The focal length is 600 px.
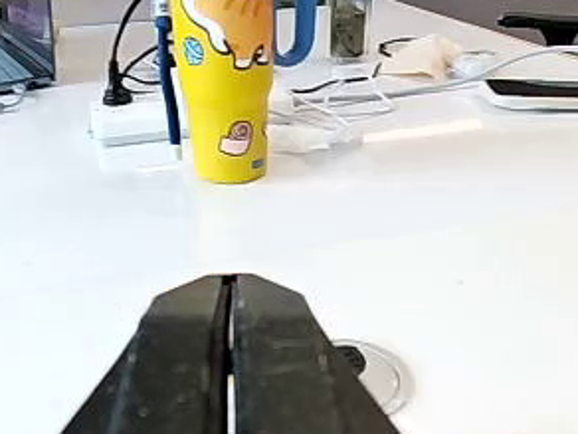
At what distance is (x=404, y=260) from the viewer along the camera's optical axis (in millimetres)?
376

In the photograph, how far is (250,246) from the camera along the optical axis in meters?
0.390

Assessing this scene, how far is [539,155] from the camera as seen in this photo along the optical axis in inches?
20.29

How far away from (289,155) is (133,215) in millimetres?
156

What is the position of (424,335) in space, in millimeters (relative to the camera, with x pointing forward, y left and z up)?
(312, -68, -61)

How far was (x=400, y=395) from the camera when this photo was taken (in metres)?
0.275

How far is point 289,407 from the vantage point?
0.206ft

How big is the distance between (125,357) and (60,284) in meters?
0.309

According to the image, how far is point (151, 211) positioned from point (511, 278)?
243mm

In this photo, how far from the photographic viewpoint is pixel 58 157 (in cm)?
52.3

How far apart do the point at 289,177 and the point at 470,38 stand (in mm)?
443

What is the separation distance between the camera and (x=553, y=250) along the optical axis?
1.269 ft

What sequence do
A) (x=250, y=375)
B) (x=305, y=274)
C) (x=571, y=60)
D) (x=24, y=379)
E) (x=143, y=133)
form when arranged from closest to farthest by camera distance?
1. (x=250, y=375)
2. (x=24, y=379)
3. (x=305, y=274)
4. (x=143, y=133)
5. (x=571, y=60)

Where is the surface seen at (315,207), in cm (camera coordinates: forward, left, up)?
(43.9, -1.9, 0.7)

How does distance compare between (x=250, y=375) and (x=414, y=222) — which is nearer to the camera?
(x=250, y=375)

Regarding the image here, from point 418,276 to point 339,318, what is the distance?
64 mm

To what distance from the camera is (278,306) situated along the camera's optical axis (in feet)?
0.269

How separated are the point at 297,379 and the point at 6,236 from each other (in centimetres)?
38.9

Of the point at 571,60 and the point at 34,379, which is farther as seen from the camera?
the point at 571,60

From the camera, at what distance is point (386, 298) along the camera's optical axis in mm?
342

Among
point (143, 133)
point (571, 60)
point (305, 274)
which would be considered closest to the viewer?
point (305, 274)

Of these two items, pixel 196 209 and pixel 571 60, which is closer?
pixel 196 209

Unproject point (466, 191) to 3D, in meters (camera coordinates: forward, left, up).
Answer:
(0.461, -0.129, 0.018)
